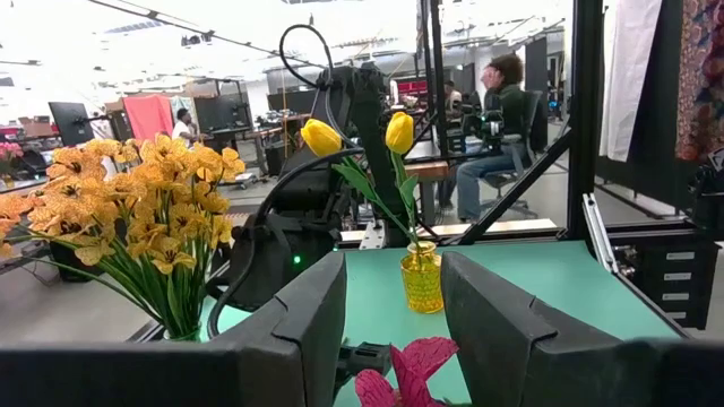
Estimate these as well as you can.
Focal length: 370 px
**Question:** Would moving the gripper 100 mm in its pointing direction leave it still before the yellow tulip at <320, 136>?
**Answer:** Yes.

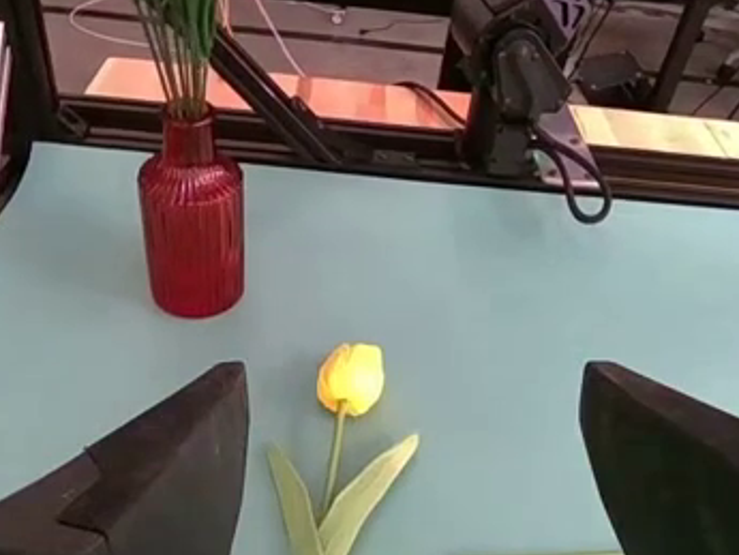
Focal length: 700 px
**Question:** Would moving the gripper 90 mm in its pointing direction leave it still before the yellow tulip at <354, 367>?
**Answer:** Yes.

